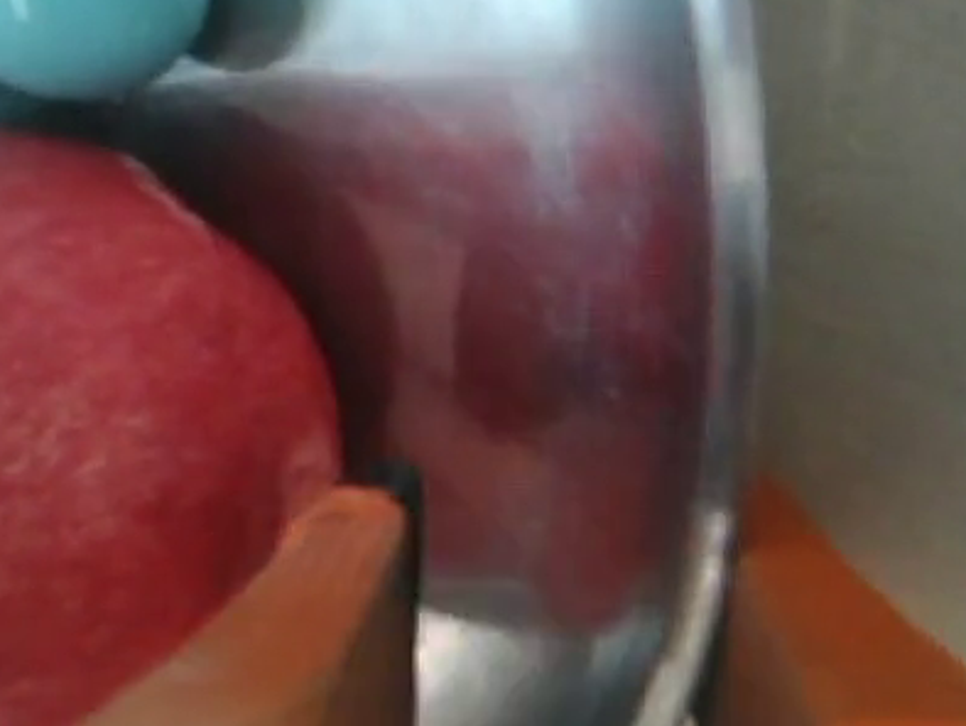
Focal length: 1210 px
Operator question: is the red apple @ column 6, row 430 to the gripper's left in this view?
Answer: yes
